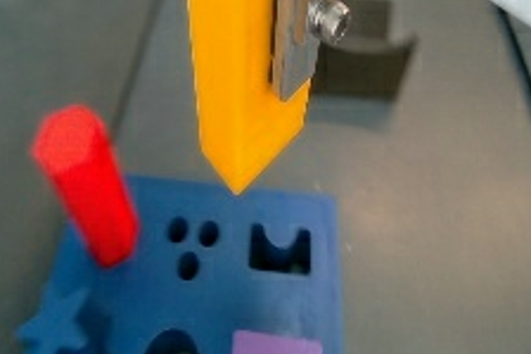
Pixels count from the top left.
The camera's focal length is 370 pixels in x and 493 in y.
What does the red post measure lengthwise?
106 millimeters
